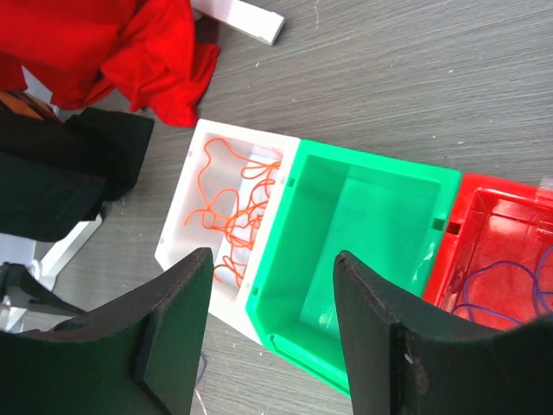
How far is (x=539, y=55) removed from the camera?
0.918 feet

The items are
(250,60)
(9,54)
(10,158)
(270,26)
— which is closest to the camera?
(10,158)

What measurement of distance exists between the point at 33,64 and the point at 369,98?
47.8 centimetres

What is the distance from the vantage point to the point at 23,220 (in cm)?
35.9

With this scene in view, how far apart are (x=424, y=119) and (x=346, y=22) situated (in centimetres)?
14.0

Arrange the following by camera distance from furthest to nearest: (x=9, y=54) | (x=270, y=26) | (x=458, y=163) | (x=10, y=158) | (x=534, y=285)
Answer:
1. (x=9, y=54)
2. (x=270, y=26)
3. (x=10, y=158)
4. (x=458, y=163)
5. (x=534, y=285)

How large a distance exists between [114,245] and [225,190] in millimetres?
235

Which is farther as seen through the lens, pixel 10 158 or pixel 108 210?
pixel 108 210

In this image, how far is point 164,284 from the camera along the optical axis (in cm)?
10.3

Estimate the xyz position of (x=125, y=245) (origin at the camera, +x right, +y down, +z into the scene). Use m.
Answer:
(-0.210, 0.054, 0.520)

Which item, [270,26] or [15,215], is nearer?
[15,215]

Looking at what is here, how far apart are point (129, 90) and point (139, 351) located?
1.805ft

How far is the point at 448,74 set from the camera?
31.5 cm

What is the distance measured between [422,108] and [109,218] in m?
0.450

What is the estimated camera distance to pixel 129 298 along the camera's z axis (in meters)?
0.093

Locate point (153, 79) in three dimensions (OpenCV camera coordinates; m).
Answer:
(-0.168, -0.174, 0.511)

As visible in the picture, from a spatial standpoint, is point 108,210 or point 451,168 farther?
point 108,210

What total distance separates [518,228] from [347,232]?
5.18 inches

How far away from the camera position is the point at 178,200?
0.363 metres

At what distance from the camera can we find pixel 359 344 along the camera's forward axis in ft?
0.328

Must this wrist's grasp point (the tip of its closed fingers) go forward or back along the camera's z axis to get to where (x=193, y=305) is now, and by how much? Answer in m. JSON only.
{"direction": "back", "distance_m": 0.035}

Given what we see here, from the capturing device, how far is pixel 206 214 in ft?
1.288

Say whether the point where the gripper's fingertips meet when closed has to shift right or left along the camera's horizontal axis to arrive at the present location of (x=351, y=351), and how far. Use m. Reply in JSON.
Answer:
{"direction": "right", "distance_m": 0.025}

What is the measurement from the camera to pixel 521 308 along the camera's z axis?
0.840 ft

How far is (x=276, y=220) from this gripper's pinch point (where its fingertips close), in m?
0.145

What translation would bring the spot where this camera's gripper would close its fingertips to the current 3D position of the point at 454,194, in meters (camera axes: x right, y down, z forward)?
(0.110, -0.027, 0.074)

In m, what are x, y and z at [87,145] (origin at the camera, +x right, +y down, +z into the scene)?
(-0.252, -0.082, 0.499)
